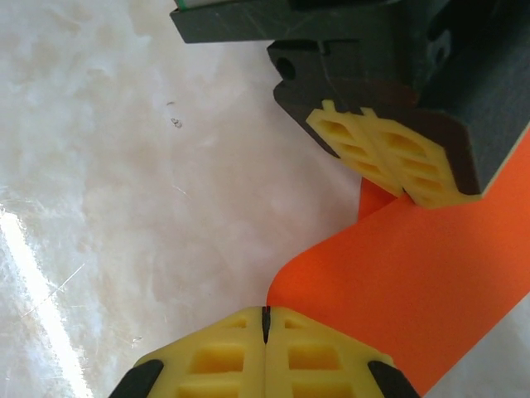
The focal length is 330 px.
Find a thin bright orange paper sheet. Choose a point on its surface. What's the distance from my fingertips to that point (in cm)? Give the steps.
Where the fingertips would meet: at (267, 325), depth ≈ 9.3 cm
Thin bright orange paper sheet: at (416, 281), depth ≈ 14.5 cm
Ahead = object depth - fingertip depth = 14.5 - 9.3 = 5.2 cm
Right of the fingertips ≈ 6.7 cm
Down from the fingertips ≈ 0.0 cm
Distance = √(ahead² + right² + down²) = √(5.2² + 6.7² + 0.0²) = 8.5 cm
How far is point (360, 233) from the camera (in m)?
0.137
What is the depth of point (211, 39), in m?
0.083
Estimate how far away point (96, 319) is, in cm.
12.9
